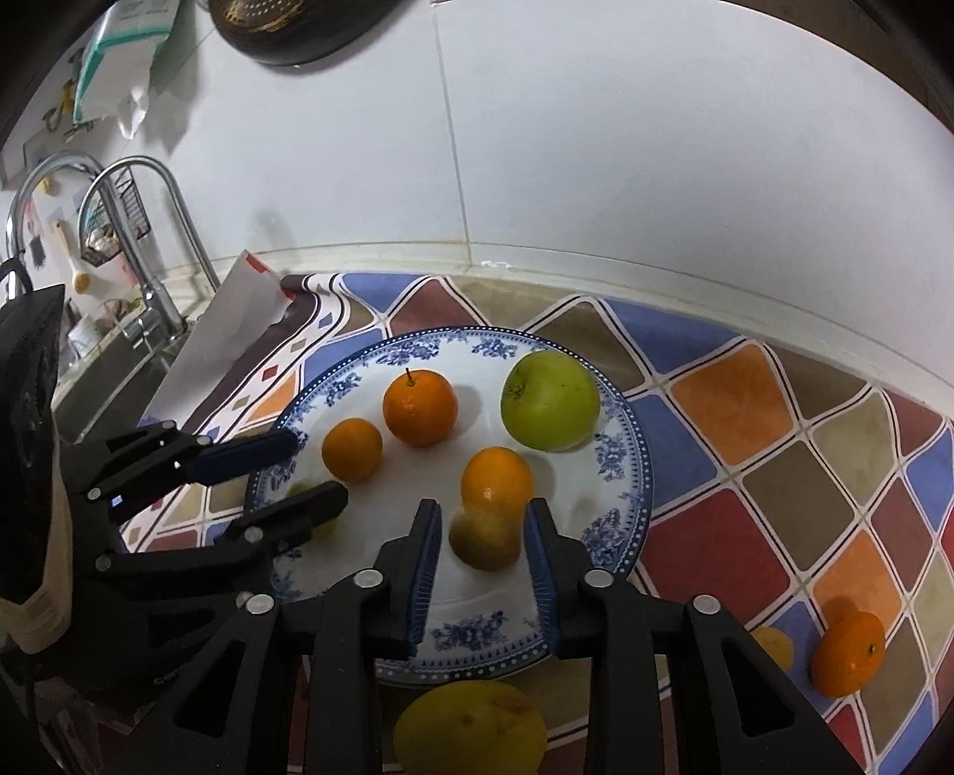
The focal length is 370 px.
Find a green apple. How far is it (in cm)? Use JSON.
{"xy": [551, 396], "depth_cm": 16.3}
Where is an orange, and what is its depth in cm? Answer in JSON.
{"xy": [418, 407], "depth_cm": 18.3}
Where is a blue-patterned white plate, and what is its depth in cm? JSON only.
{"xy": [597, 488], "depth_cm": 16.5}
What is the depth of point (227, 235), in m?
0.349
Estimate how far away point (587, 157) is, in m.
0.170
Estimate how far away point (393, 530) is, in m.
0.169
